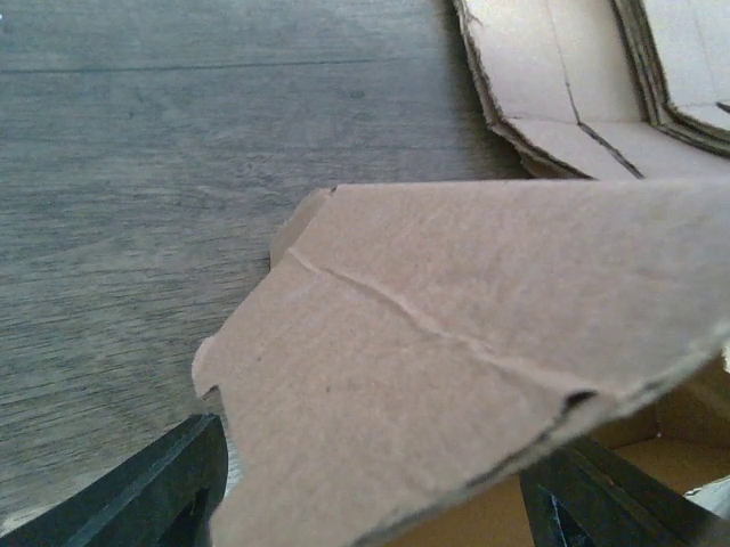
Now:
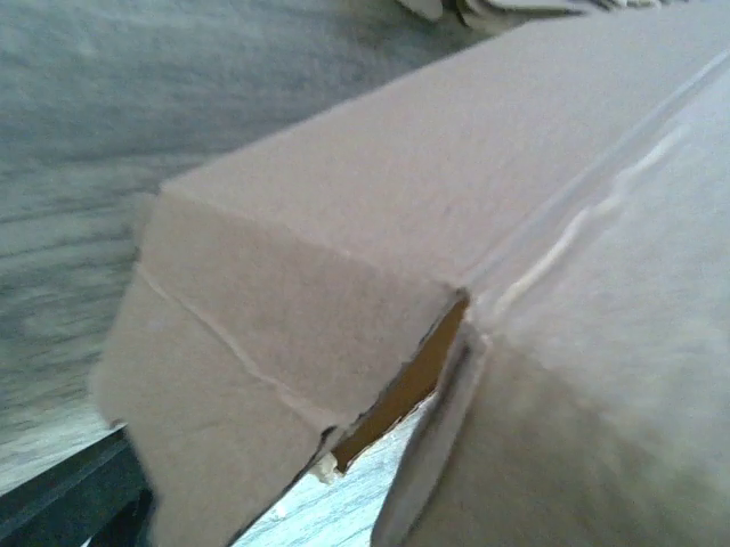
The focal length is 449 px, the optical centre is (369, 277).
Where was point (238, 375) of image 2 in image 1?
moved
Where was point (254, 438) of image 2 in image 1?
moved
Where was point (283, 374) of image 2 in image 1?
moved
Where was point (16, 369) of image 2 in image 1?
out of view
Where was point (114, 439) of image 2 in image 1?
on the gripper
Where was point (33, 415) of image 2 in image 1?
out of view
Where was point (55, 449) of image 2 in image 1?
out of view
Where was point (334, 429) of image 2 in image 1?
moved
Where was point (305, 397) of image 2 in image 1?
moved
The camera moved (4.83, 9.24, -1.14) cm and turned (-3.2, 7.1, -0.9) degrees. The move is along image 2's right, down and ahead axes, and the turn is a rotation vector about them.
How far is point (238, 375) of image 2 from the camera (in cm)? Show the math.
In image 1: it moved, so can't triangulate
Estimated depth ≈ 8.6 cm
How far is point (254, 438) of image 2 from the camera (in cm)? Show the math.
In image 1: it moved, so can't triangulate
Estimated depth ≈ 7.8 cm
